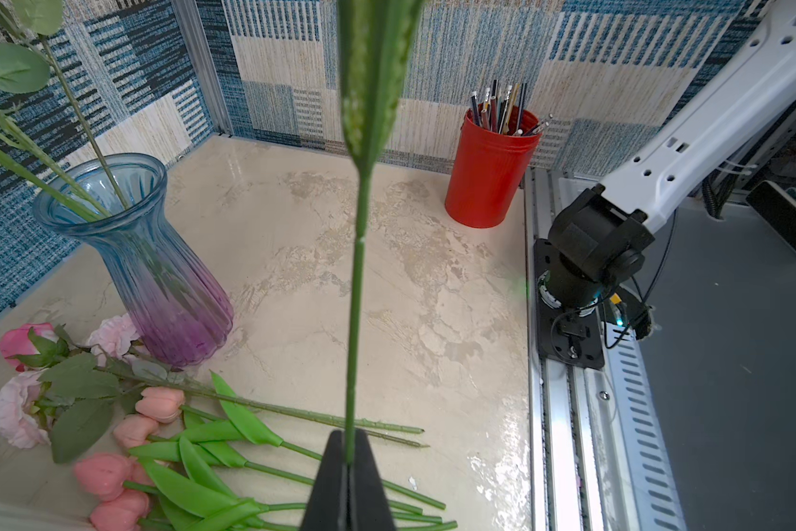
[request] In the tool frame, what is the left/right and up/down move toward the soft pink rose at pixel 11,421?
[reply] Left: 331 mm, down: 180 mm.
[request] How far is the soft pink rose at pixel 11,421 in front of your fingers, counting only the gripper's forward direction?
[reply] Around 153 mm.
